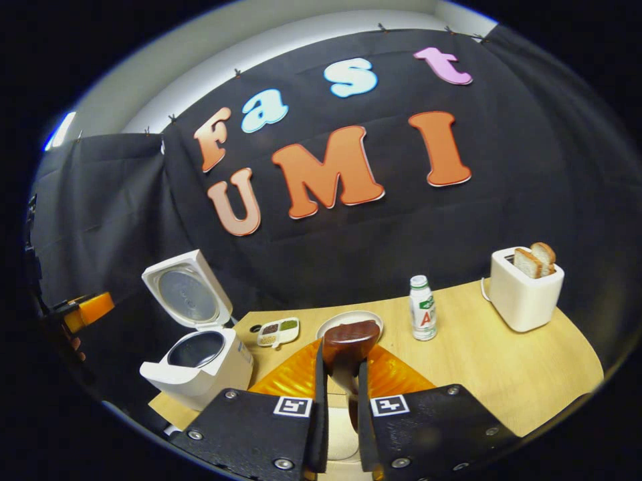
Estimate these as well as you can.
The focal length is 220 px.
Q1. Which is nearest the camera out of point (216,135) and the wooden spoon @ (347,344)?
A1. wooden spoon @ (347,344)

Q2. From the viewpoint of this shot, is point (466,247) under 60 inches away?
A2. yes

Q3. I'm trying to figure out if point (315,101) or point (490,125) is closer to the camera. Which?
A3. point (490,125)

Q4. Can you tell how far point (295,139) is from the camera in inches? Leave out the unit.
A4. 29.5

